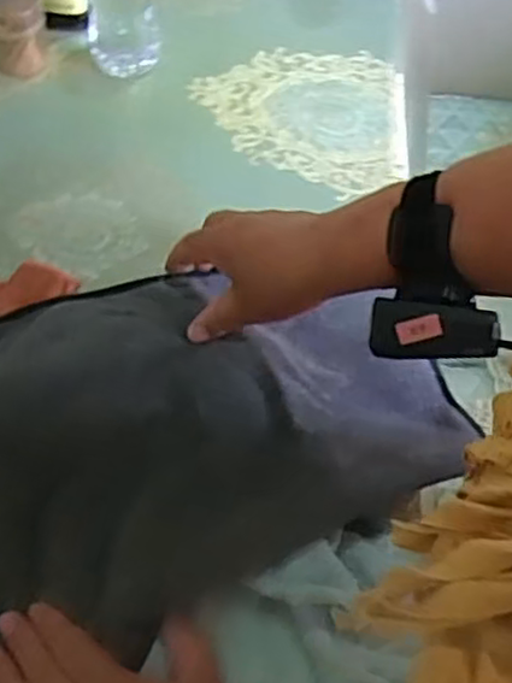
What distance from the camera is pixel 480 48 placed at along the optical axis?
3.824 ft

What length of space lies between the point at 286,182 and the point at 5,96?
0.884 ft

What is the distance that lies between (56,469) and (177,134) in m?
0.350

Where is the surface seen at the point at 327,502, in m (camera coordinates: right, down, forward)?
(0.044, 0.099, 0.510)

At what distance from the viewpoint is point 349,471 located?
52.3 centimetres

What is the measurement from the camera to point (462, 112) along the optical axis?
114.2cm

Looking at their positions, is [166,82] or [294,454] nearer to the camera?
[294,454]

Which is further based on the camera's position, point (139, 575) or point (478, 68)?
point (478, 68)

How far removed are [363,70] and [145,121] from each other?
0.216 metres

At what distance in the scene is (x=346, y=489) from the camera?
1.696ft

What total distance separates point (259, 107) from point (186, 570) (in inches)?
16.95

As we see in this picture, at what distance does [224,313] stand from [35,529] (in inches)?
7.34

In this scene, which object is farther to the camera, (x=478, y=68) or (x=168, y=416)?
(x=478, y=68)

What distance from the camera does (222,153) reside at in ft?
2.309

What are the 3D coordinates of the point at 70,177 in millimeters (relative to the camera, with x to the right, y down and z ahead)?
(-159, -140, 685)

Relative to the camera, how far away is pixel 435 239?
0.450 metres

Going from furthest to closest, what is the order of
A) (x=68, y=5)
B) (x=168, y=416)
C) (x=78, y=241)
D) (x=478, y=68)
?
(x=478, y=68), (x=68, y=5), (x=78, y=241), (x=168, y=416)

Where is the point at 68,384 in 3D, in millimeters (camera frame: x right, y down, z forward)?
(-123, 28, 529)

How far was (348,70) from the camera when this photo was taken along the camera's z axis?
762 mm

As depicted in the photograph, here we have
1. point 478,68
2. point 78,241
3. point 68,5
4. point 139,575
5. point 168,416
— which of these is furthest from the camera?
point 478,68

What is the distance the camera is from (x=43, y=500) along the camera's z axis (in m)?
0.482

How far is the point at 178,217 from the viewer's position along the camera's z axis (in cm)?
67.4

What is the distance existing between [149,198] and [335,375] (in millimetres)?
224
